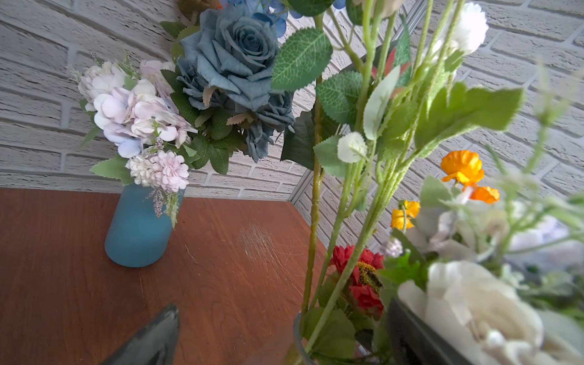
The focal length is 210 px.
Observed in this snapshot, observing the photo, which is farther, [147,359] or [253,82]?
[253,82]

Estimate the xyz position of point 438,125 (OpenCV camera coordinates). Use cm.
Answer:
(8.8, -3.2, 13.2)

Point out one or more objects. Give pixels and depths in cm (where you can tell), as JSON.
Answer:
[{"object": "glass vase", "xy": [299, 334]}, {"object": "blue vase", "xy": [135, 233], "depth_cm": 33.3}]

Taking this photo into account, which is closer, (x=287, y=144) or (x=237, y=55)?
(x=237, y=55)

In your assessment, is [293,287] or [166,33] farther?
[293,287]

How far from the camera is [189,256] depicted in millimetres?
449

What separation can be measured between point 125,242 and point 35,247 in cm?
12.9

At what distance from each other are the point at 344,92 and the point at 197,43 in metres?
0.14

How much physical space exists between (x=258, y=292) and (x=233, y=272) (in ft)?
0.24

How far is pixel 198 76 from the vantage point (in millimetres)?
233

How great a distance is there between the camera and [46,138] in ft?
1.21

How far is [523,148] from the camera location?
52.0 cm

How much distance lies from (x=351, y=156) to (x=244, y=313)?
0.41m

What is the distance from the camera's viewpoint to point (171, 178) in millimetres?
222

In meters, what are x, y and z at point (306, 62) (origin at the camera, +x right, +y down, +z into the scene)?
(0.009, -0.073, 0.142)

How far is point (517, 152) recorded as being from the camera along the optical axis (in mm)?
525

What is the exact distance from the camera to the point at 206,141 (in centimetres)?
28.1

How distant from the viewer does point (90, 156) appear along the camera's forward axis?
1.391 feet
